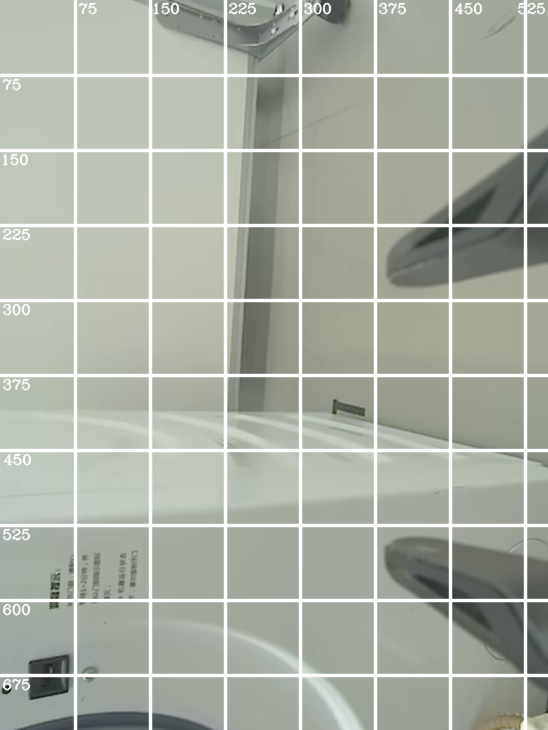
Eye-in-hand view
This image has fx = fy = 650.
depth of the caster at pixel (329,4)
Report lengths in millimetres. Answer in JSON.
{"result_mm": 954}

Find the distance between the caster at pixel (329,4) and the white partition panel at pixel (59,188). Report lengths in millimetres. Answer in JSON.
{"result_mm": 452}

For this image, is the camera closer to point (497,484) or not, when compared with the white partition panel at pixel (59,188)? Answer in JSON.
{"result": true}

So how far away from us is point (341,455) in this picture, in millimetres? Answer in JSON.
{"result_mm": 561}

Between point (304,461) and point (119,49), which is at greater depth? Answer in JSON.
{"result": "point (119,49)"}

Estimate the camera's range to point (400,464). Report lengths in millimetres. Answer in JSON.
{"result_mm": 521}

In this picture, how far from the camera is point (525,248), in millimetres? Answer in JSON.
{"result_mm": 87}

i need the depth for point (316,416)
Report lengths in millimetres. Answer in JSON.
{"result_mm": 856}

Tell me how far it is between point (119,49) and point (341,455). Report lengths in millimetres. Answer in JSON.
{"result_mm": 719}

